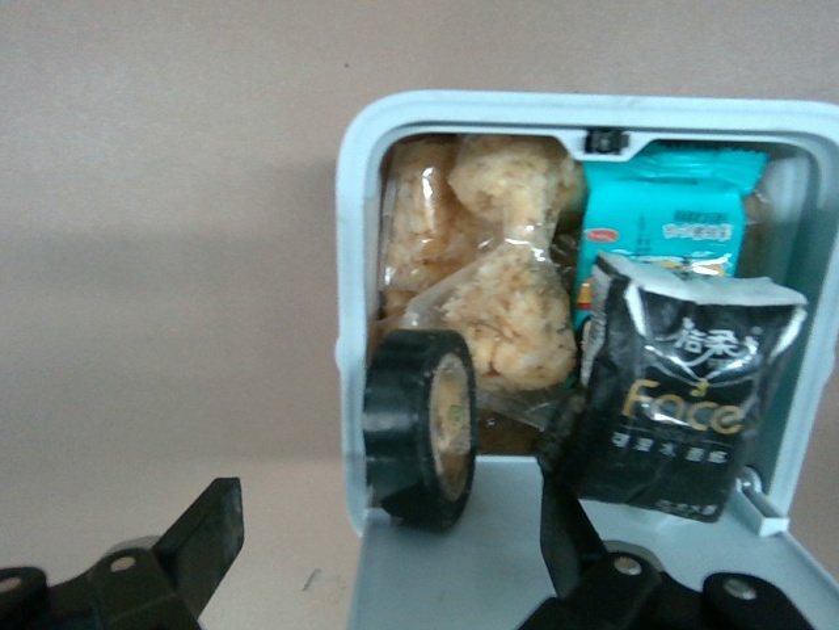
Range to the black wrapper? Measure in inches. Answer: 5.6 in
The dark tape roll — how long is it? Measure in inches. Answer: 2.5 in
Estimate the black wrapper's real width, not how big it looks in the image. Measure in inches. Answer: 2.0 in
